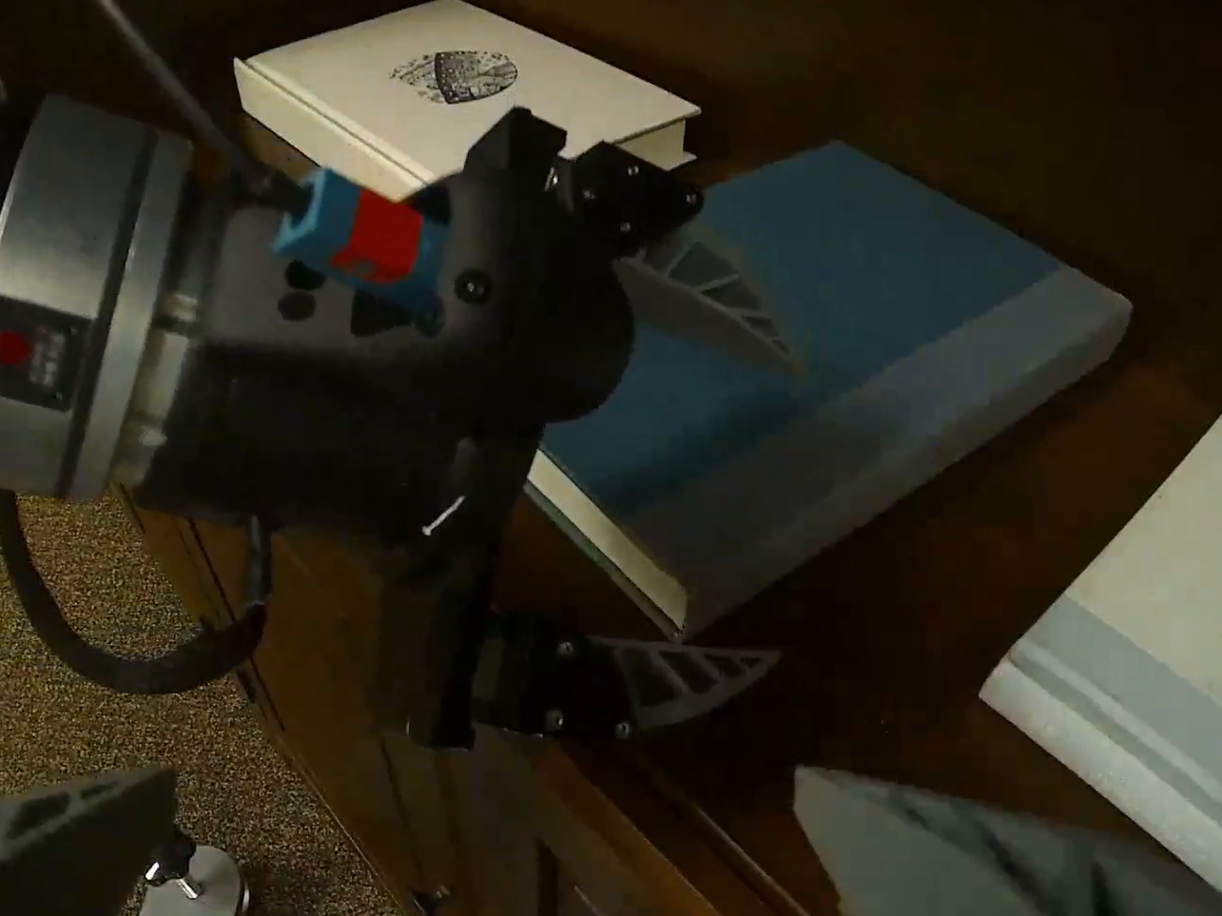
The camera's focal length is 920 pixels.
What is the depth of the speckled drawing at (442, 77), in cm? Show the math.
Physical size ≈ 7.0 cm
Edge pixels: (392, 77), (516, 77)
Size in the image = 516 - 392 = 124 px
Distance from the camera = focal length * physical size / size in the image = 920 * 7.0 / 124 = 51.9 cm
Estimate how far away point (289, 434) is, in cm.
16.3
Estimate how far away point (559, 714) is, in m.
0.20
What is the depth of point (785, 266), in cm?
36.3
